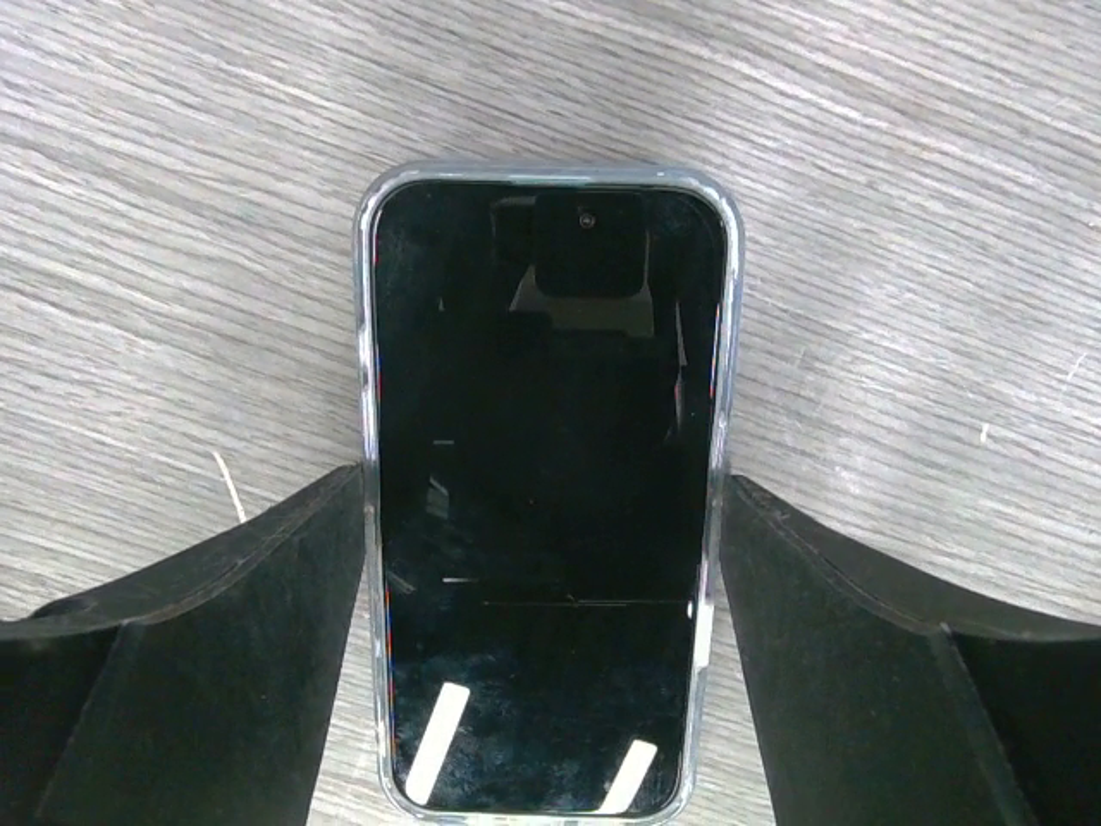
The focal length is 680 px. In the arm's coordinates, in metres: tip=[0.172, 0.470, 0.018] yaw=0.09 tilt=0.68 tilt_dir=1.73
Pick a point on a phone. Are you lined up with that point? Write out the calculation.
Phone: at (547, 308)
Going straight down, the gripper lands at: (540, 493)
Gap right in the picture ≈ 0.002 m
Gap up in the picture ≈ 0.041 m
Picture right, in the arm's axes = (cos(yaw), sin(yaw)) = (cos(0.09), sin(0.09)) = (0.996, 0.090)
Picture up, in the arm's axes = (-sin(yaw), cos(yaw)) = (-0.090, 0.996)
Move = gap right × picture right + gap up × picture up = 0.002 × (0.996, 0.090) + 0.041 × (-0.090, 0.996) = (-0.002, 0.041) m
New position = tip + move = (0.172, 0.470) + (-0.002, 0.041) = (0.170, 0.511) m
Length of the move = √((-0.002)² + 0.041²) = 0.041 m
Lined up (within 0.02 m)? 0.041 ≥ 0.02, so no
